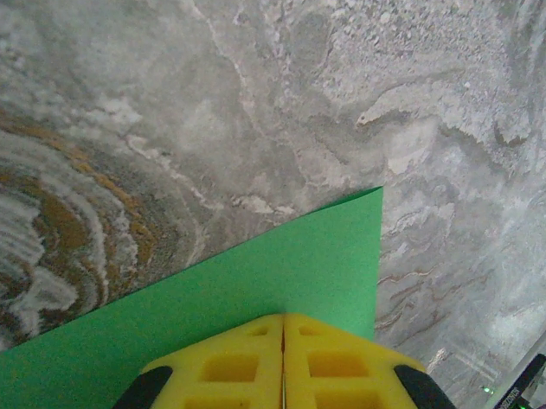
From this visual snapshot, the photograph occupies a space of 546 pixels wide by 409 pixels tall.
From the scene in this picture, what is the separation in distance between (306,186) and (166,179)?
0.113 feet

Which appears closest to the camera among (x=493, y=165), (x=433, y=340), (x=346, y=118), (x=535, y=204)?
(x=346, y=118)

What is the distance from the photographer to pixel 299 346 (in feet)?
0.233

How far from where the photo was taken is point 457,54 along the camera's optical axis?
101mm

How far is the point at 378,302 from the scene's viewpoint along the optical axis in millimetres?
122

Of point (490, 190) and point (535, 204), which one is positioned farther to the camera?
point (535, 204)

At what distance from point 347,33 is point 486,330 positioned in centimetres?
23.5

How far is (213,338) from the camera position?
0.247 feet

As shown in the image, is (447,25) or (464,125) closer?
(447,25)

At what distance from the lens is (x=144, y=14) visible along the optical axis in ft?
0.166

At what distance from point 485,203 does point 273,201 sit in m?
0.122

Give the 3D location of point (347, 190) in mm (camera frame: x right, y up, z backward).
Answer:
(20, 4, -91)

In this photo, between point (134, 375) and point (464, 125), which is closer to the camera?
point (134, 375)

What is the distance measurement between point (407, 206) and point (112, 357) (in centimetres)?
9.3

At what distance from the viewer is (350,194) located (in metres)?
0.093

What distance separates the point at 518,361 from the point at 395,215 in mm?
355

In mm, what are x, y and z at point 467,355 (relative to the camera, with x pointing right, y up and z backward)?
(128, -99, -219)

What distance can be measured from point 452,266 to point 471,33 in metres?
0.098

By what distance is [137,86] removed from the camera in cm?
5.3

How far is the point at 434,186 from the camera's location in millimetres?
119

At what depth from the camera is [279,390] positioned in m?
0.058

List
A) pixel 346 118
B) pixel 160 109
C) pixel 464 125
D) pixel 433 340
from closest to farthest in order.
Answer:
1. pixel 160 109
2. pixel 346 118
3. pixel 464 125
4. pixel 433 340

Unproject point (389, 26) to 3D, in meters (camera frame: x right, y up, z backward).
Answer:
(0.028, 0.043, -0.081)
